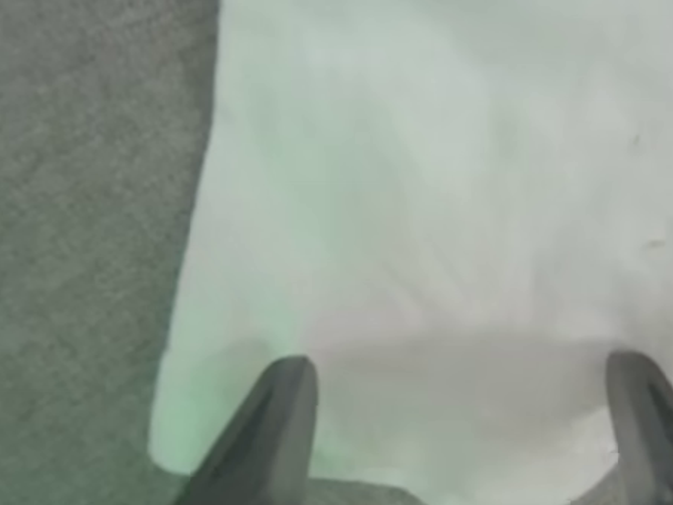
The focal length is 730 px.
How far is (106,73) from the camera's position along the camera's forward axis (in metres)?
0.126

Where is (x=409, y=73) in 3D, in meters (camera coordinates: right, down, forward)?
(0.011, -0.027, 0.109)

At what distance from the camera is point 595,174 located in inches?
4.02

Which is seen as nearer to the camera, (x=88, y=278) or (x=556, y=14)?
(x=556, y=14)

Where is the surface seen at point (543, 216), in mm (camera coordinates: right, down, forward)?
(31, -6, 107)

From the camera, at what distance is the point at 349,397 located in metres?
0.122

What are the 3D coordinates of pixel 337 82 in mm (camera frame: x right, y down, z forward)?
(0, -26, 114)

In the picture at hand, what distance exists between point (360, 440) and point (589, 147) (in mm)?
63

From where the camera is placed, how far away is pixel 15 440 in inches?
5.06

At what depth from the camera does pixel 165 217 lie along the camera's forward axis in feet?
0.422

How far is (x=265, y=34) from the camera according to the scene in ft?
0.377

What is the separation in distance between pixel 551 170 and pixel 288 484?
5.7cm

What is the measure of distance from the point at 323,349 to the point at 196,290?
2.3 cm

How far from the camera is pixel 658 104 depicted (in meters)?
0.096

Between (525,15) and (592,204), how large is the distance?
0.029 metres

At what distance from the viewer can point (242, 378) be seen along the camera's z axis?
127 millimetres

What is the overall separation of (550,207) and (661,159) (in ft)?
0.058

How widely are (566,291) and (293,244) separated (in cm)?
4.5

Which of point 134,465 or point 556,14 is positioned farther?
point 134,465

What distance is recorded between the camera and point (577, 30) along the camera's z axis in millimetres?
97

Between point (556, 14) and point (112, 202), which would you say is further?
point (112, 202)
